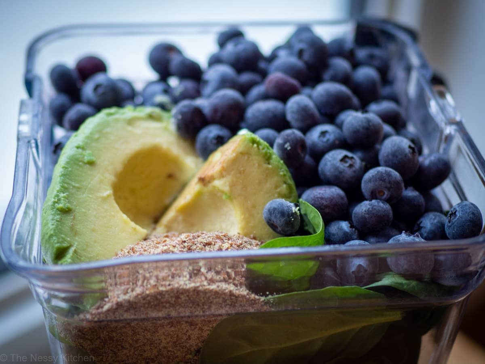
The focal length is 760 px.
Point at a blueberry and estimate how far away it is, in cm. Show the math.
Pixel: (410, 259)
Opposite edges: (391, 238), (427, 274)
Size in the image = sqrt((427 - 391)**2 + (274 - 238)**2) = 51 px
Real size ~ 1.6 cm
Depth = focal length * real size / size in the image = 760 * 1.6 / 51 = 23.8 cm
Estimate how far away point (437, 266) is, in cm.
23.9
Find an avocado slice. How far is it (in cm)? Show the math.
Pixel: (113, 183)
Opposite edges: (46, 260), (169, 115)
Size in the image = sqrt((169 - 46)**2 + (260 - 115)**2) = 190 px
Real size ~ 7.1 cm
Depth = focal length * real size / size in the image = 760 * 7.1 / 190 = 28.4 cm
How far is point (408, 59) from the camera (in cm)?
37.0
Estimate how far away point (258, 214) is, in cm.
27.3
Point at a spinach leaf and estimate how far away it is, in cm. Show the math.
Pixel: (323, 296)
Opposite edges: (265, 300), (382, 294)
Size in the image = sqrt((382 - 265)**2 + (300 - 294)**2) = 117 px
Real size ~ 3.7 cm
Depth = focal length * real size / size in the image = 760 * 3.7 / 117 = 24.0 cm
